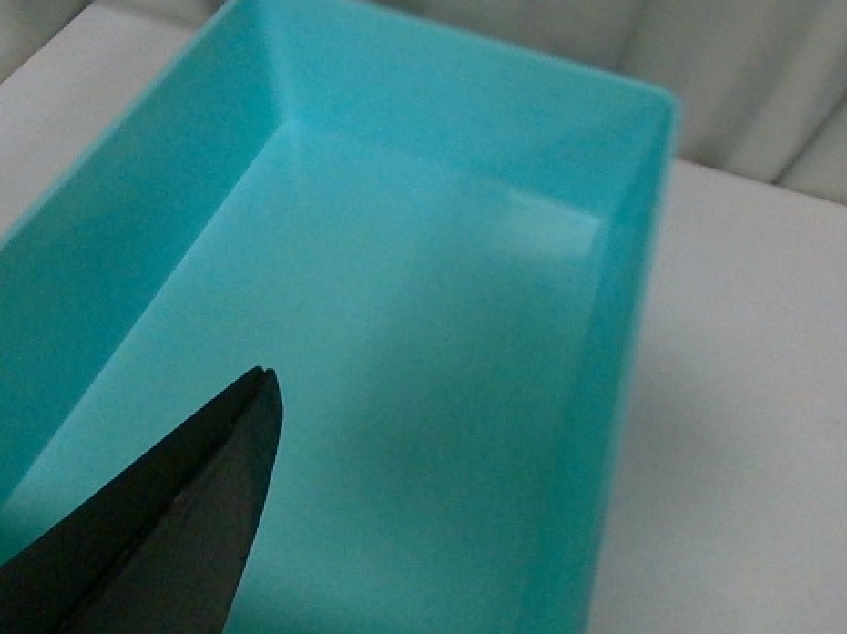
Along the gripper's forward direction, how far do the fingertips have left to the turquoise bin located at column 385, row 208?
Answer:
12 in
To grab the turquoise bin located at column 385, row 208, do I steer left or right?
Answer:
left
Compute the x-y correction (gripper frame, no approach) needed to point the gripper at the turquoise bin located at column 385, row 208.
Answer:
left: 3 in, down: 6 in
